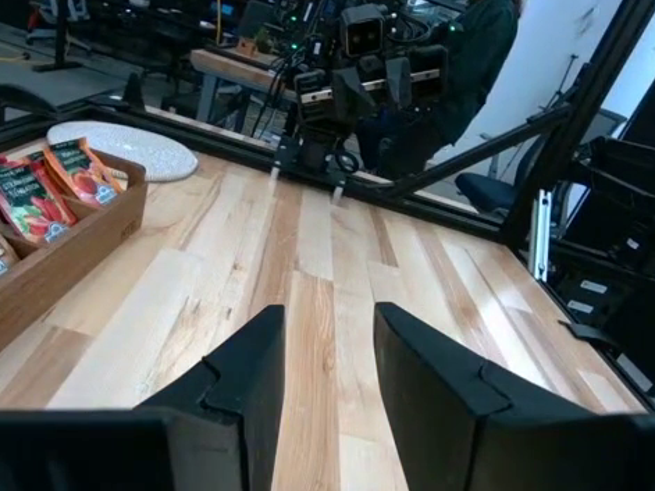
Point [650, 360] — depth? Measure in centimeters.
226.5
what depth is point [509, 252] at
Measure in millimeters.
767
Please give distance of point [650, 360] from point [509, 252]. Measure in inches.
79.6
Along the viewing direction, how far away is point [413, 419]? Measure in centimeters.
8.2
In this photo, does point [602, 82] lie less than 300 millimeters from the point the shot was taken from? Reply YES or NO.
NO.
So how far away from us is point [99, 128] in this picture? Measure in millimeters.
636
